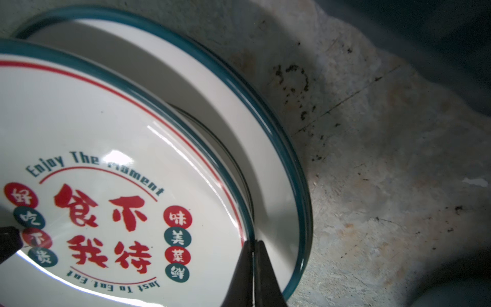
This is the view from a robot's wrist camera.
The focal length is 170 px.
<question>Quick one: lateral offset from the jaws to the white plate at (121, 195)?</question>
<answer>7.5 cm left.</answer>
<question>Please tell me how far I should go up or down in the gripper's own frame to center on the white plate at (121, 195).</question>
<answer>2.1 cm up.</answer>
<question>The white plate at (121, 195): how far in front of the fingers, along the direction the hand points?</question>
<answer>About 1.8 cm.</answer>
